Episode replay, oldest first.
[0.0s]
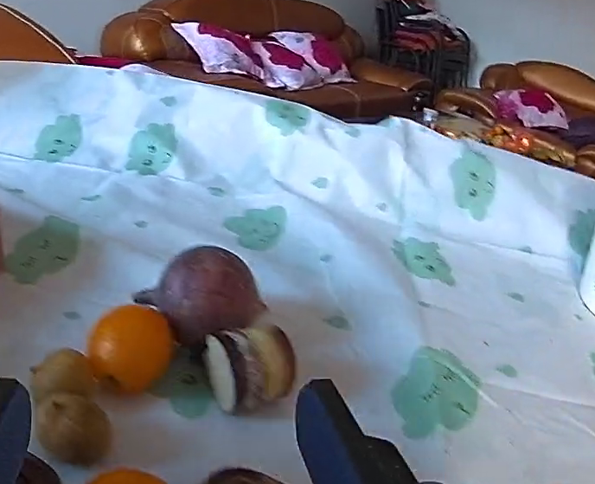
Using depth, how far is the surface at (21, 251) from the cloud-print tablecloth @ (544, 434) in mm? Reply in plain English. The Euclidean distance from the surface at (21, 251) to the cloud-print tablecloth @ (544, 434) measures 311 mm.
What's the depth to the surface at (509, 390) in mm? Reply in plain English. The depth of the surface at (509, 390) is 262 mm.
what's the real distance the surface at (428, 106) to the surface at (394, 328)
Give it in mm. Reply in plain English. The distance separating the surface at (428, 106) and the surface at (394, 328) is roughly 3597 mm.
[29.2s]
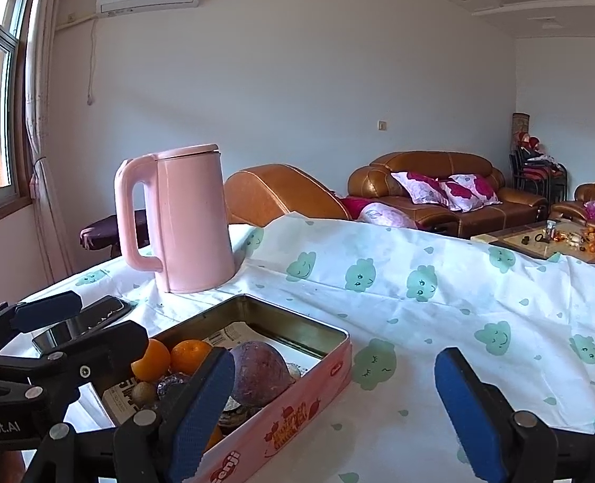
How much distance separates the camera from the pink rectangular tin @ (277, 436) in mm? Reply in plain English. The pink rectangular tin @ (277, 436) lies at roughly 200 mm from the camera.
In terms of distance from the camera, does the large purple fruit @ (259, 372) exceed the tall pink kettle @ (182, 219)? nope
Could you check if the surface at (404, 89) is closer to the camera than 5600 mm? yep
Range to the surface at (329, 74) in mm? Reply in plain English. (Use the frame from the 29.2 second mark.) The distance between the lens and the surface at (329, 74) is 2568 mm.
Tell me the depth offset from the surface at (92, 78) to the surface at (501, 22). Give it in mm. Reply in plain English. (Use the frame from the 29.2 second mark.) The difference in camera distance, the surface at (501, 22) minus the surface at (92, 78), is 1131 mm.
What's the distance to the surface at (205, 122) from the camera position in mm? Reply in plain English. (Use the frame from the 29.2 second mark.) By my estimate, the surface at (205, 122) is 2278 mm from the camera.
